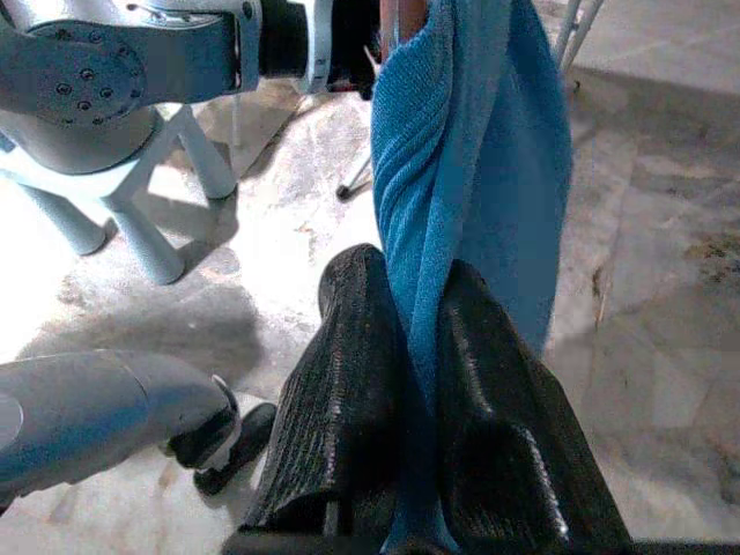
the point at column 426, row 458 distance from viewpoint: 6.9 centimeters
estimated 3D distance, the point at column 465, row 95 to the point at column 426, row 458: 6.1 centimeters
est. distance the point at column 22, row 27 to the point at column 283, row 216: 91.4 centimeters
the point at column 465, row 95 observed depth: 8.4 centimeters
farther from camera (the point at column 156, row 220 vs the point at column 294, row 27): the point at column 156, row 220
the point at column 22, row 27 z distance from camera: 19.3 centimeters
3D dist the point at column 156, row 220 to the point at column 379, row 382: 117.9 centimeters
the point at column 283, row 216 depth: 110.4 centimeters
